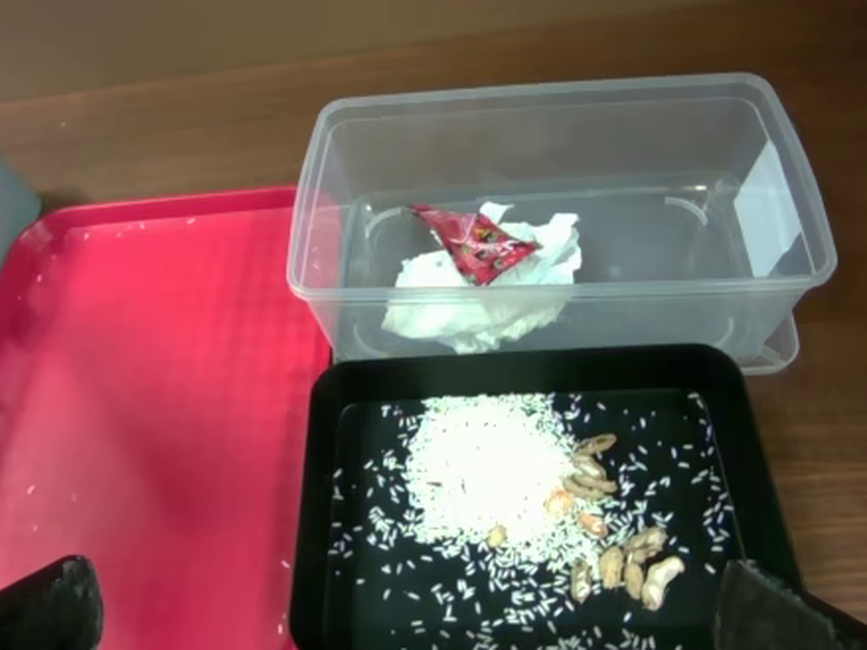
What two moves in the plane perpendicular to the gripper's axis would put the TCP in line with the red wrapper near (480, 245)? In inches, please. right 2 inches / down 2 inches
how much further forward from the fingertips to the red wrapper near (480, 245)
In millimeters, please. about 373 millimeters
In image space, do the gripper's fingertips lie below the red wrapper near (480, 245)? yes
